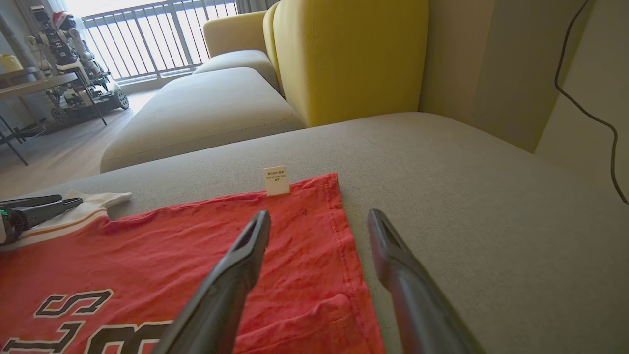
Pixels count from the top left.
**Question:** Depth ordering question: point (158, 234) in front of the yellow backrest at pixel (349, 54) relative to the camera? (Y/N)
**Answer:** Y

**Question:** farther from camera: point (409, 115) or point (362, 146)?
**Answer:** point (409, 115)

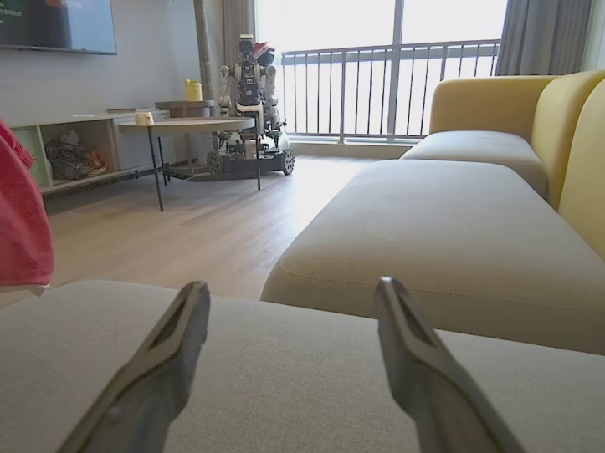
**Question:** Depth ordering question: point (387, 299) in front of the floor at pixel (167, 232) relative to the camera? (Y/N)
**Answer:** Y

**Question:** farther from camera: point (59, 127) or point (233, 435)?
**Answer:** point (59, 127)

